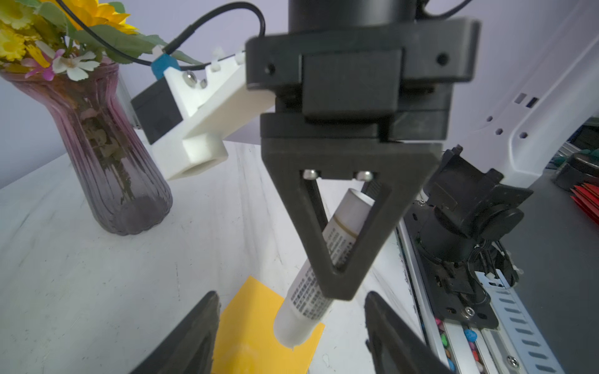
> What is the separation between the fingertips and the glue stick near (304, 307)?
1 inch
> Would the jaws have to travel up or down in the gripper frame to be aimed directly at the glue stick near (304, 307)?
down
